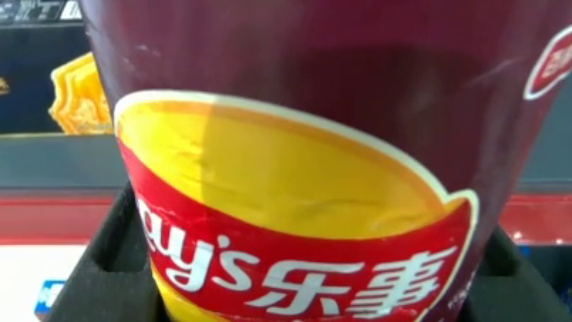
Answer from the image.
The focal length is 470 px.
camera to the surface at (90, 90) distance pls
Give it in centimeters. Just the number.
32.3
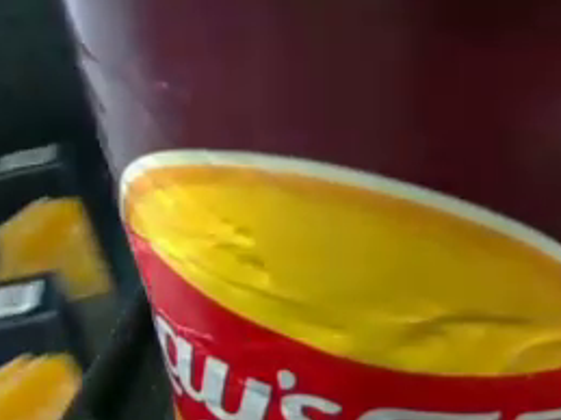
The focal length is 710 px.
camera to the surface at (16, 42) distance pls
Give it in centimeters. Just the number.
50.0
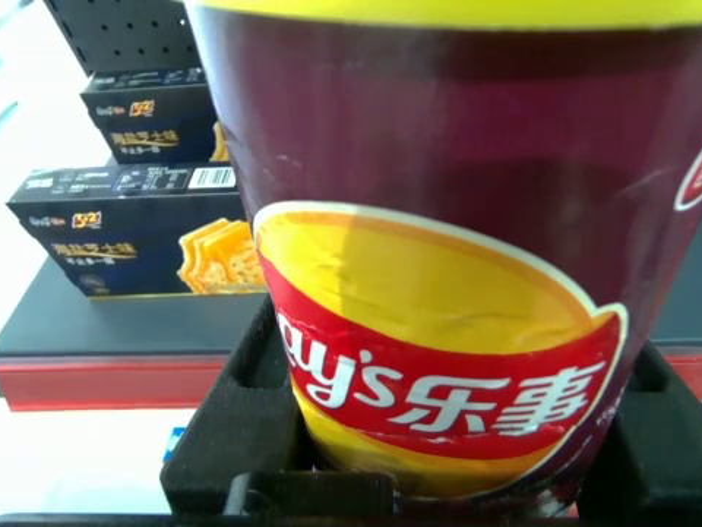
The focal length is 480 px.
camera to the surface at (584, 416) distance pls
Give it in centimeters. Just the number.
6.4
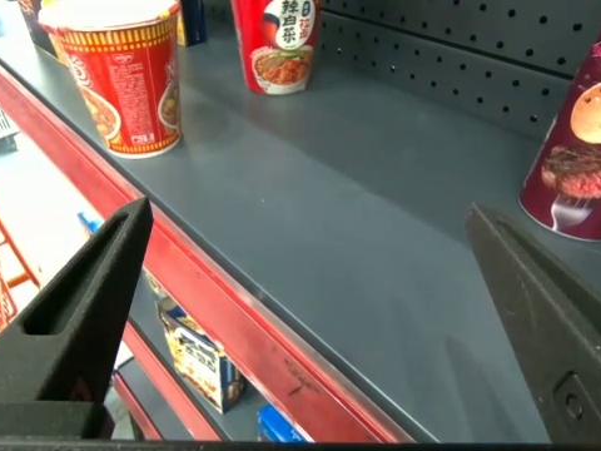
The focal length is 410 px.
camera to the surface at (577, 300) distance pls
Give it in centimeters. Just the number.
9.3
